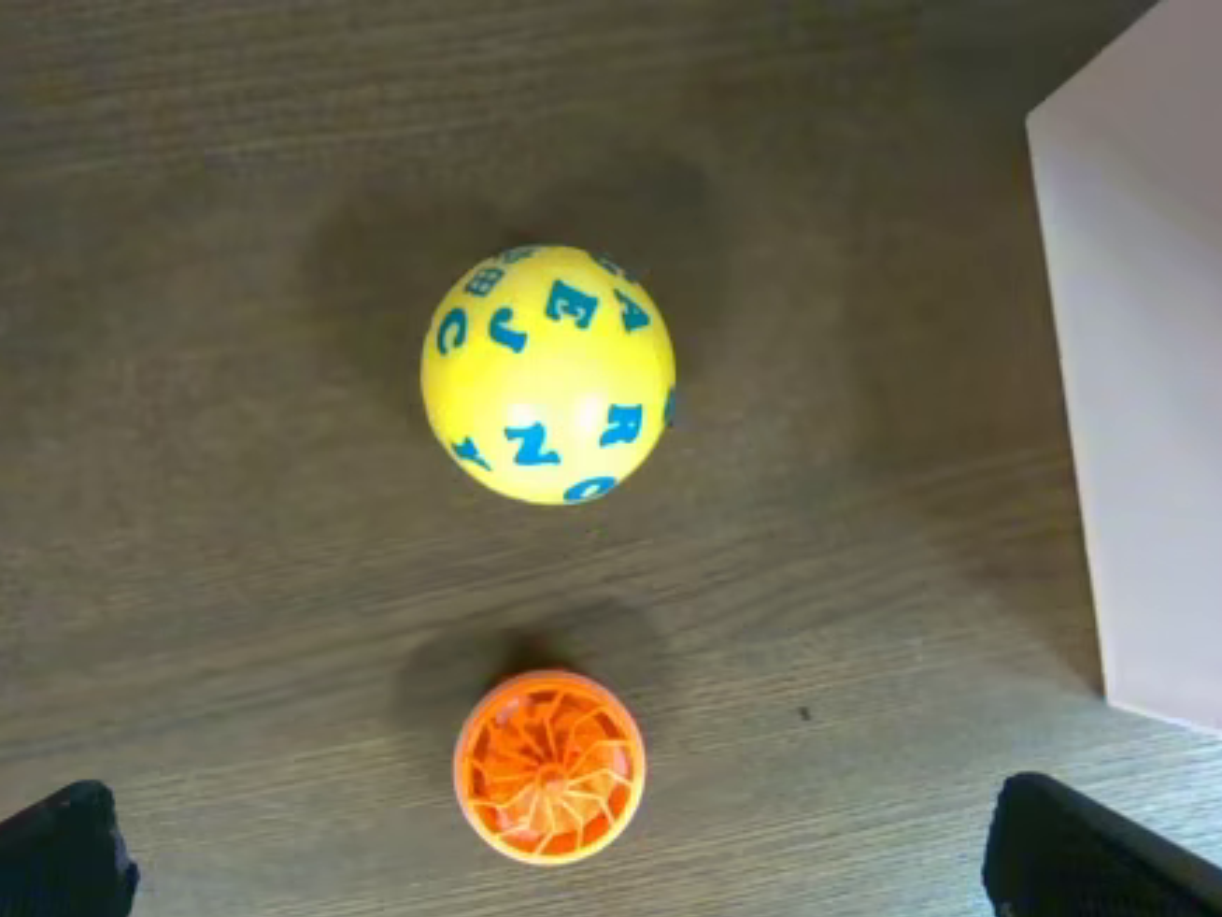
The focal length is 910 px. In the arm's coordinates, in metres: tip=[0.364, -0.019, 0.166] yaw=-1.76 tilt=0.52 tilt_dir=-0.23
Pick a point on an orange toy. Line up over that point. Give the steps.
Orange toy: pixel (547, 761)
Spot straight below the gripper: (549, 667)
Offset right in the picture ≈ -0.001 m
Offset up in the picture ≈ -0.024 m
Picture right, in the arm's axes = (cos(yaw), sin(yaw)) = (cos(-1.76), sin(-1.76)) = (-0.188, -0.982)
Picture up, in the arm's axes = (-sin(yaw), cos(yaw)) = (0.982, -0.188)
Move = offset right × picture right + offset up × picture up = -0.001 × (-0.188, -0.982) + (-0.024) × (0.982, -0.188) = (-0.023, 0.005) m
Target = tip + move = (0.364, -0.019) + (-0.023, 0.005) = (0.341, -0.014) m
Length of the move = √((-0.023)² + 0.005²) = 0.024 m
Lined up before the move (within 0.02 m)? 0.024 ≥ 0.02, so no
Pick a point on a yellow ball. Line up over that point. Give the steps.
Yellow ball: pixel (547, 360)
Spot straight below the gripper: (549, 667)
Offset right in the picture ≈ -0.002 m
Offset up in the picture ≈ 0.075 m
Picture right, in the arm's axes = (cos(yaw), sin(yaw)) = (cos(-1.76), sin(-1.76)) = (-0.188, -0.982)
Picture up, in the arm's axes = (-sin(yaw), cos(yaw)) = (0.982, -0.188)
Move = offset right × picture right + offset up × picture up = -0.002 × (-0.188, -0.982) + 0.075 × (0.982, -0.188) = (0.074, -0.012) m
Target = tip + move = (0.364, -0.019) + (0.074, -0.012) = (0.438, -0.031) m
Length of the move = √(0.074² + (-0.012)²) = 0.075 m
Lined up before the move (within 0.02 m)? 0.075 ≥ 0.02, so no
